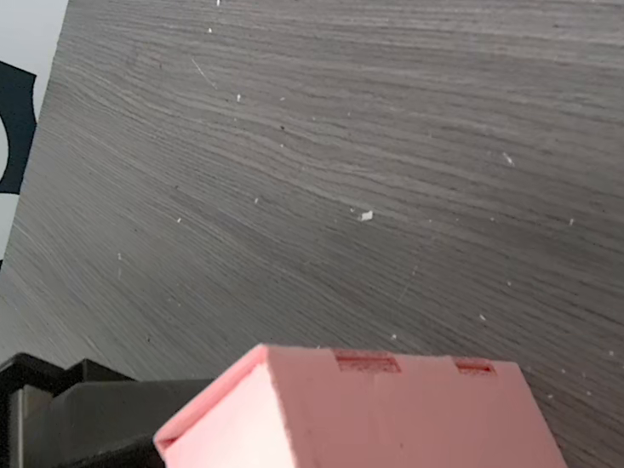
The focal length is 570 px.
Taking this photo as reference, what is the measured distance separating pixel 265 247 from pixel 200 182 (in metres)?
0.070

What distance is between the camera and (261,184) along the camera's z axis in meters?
0.279

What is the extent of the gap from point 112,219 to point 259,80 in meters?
0.154

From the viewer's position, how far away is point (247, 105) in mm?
299

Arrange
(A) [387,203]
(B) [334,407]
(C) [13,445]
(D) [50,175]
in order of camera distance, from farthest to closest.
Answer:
(D) [50,175] → (A) [387,203] → (C) [13,445] → (B) [334,407]

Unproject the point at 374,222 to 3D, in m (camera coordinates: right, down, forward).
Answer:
(0.025, -0.003, 0.222)

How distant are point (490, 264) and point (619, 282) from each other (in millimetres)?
41

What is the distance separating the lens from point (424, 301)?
199mm

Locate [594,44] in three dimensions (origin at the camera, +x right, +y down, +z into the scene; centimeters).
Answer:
(8.6, -5.3, 17.1)

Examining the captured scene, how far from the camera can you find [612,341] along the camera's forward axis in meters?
0.150

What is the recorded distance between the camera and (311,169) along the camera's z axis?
255 mm

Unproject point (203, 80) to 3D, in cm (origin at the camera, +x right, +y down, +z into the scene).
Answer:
(-5.9, -7.9, 33.5)

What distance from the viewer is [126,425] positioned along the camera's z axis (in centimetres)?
14.1

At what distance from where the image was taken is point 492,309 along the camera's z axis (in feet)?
0.585

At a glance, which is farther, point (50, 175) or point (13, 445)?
point (50, 175)

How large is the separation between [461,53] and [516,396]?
116 millimetres

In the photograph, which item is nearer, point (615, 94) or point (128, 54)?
point (615, 94)

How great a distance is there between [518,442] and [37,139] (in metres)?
0.494

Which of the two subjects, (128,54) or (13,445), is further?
(128,54)

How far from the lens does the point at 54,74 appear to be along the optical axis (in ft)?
1.694

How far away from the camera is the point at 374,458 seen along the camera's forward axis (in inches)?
4.21

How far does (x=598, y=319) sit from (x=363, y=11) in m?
0.156

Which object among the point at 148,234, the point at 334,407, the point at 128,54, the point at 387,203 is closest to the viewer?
the point at 334,407
